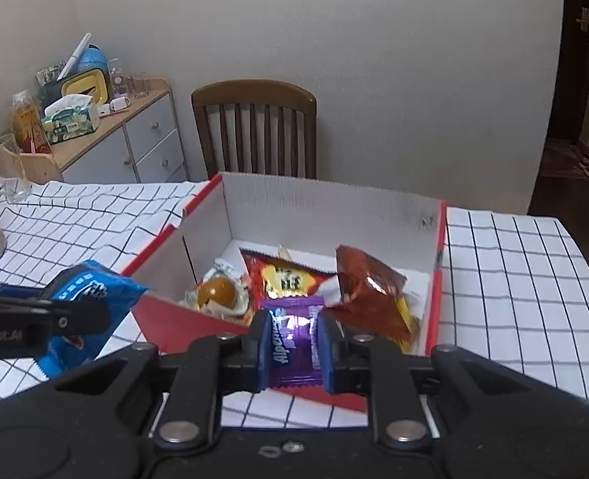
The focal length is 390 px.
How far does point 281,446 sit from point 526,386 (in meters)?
0.05

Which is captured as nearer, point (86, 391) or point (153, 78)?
point (86, 391)

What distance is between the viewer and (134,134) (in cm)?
103.4

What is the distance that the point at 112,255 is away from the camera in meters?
0.53

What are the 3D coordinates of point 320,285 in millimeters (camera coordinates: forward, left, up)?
(385, -26, -46)

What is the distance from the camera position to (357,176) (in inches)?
51.36

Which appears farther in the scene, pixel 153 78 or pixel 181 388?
pixel 153 78

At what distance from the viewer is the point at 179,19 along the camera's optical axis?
3.490 feet

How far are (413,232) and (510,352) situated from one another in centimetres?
17.7

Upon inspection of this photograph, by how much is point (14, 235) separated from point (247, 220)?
1.566ft

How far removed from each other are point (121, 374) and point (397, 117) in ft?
3.97

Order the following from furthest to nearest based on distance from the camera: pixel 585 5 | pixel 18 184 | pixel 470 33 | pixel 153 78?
pixel 585 5 → pixel 153 78 → pixel 470 33 → pixel 18 184

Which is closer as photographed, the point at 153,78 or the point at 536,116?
the point at 536,116

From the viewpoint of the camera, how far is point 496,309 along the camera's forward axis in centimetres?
40.1

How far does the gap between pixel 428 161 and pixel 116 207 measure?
3.231ft

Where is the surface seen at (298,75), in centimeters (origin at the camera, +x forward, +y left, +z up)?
(112.9, -1.2, 51.2)

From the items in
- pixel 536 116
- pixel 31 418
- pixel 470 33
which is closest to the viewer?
pixel 31 418

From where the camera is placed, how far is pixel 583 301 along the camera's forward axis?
1.270ft

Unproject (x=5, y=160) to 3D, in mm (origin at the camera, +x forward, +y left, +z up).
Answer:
(679, 655, 175)

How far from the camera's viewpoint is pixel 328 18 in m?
1.00

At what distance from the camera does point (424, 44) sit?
0.99 meters

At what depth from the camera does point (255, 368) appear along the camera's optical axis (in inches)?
3.55

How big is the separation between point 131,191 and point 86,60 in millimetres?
742
